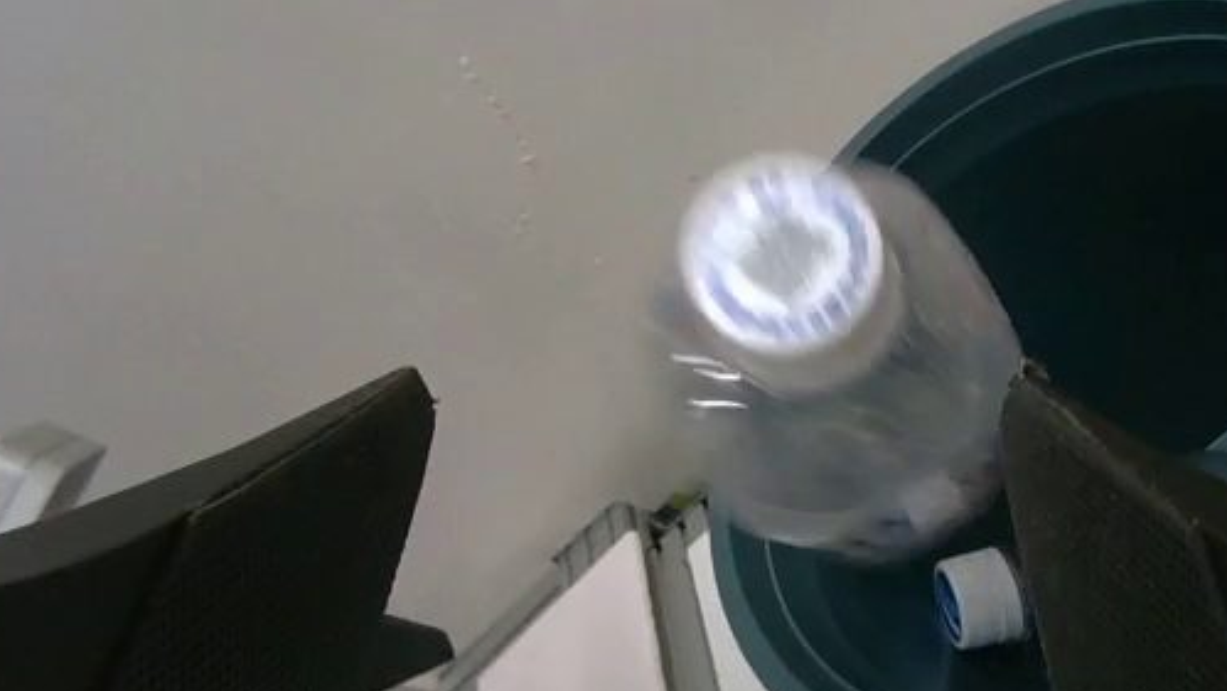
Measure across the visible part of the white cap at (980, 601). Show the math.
Real span ≈ 2.8 cm
Endpoints: (970, 554), (990, 646)
Apparent span = √((990 − 970)² + (646 − 554)²) = 94 px
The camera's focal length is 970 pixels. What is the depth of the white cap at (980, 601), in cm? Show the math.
Depth = focal length × real span ÷ apparent span = 970 × 2.8 ÷ 94 = 28.9 cm
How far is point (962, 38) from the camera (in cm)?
61.4
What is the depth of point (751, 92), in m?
0.601
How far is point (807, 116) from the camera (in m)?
0.621
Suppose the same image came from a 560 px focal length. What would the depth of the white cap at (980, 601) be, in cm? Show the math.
Depth = focal length × real span ÷ apparent span = 560 × 2.8 ÷ 94 = 16.7 cm
